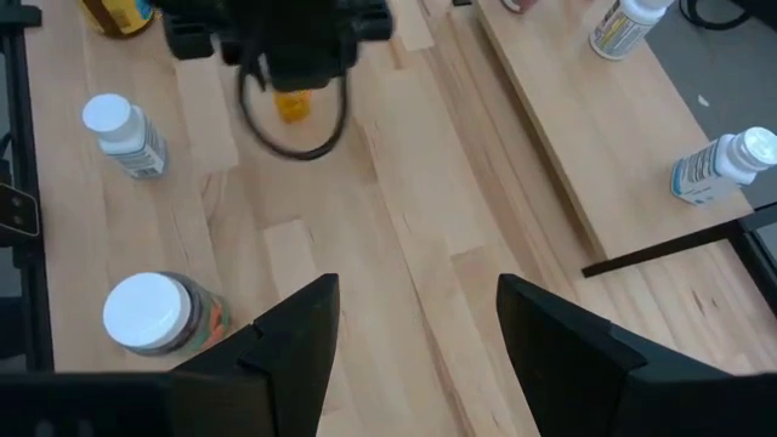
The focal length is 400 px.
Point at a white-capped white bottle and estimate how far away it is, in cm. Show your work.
Location: (721, 169)
Endpoints: (712, 142), (737, 188)
Span in the image = √((737 - 712)² + (188 - 142)²) = 52 px
Physical span ≈ 5.0 cm
Depth = focal length · physical span / span in the image = 400 · 5.0 / 52 = 38.5 cm
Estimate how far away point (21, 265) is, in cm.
36.5
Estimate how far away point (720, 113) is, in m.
1.65
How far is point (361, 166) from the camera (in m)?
0.45
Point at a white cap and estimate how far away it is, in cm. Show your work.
Location: (147, 310)
Endpoints: (147, 273), (147, 348)
Span in the image = 348 - 273 = 75 px
Physical span ≈ 5.0 cm
Depth = focal length · physical span / span in the image = 400 · 5.0 / 75 = 26.7 cm
